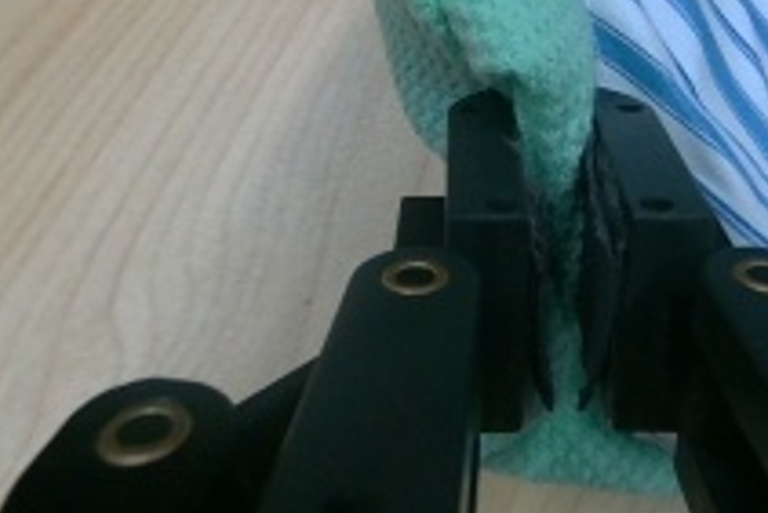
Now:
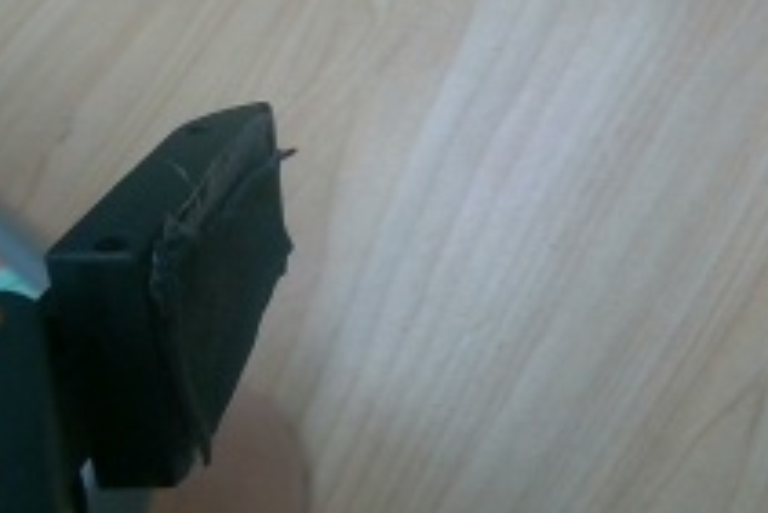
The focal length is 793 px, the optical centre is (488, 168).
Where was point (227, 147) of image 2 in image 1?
on the gripper
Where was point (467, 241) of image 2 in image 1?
out of view
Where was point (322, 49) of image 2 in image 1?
[24, 411]
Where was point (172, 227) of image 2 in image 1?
on the gripper
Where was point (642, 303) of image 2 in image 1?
out of view
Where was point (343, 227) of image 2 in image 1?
out of view
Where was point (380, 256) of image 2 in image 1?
out of view
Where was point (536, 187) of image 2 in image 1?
out of view
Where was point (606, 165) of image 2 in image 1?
out of view
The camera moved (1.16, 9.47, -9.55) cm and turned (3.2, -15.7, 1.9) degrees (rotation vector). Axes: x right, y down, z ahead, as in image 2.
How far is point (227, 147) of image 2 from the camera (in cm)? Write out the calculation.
Match in image 1: it moves with the camera, so can't triangulate
Depth by eye ≈ 9.3 cm
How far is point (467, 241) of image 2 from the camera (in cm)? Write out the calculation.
Match in image 1: out of view, so can't triangulate
Depth by eye ≈ 21.3 cm
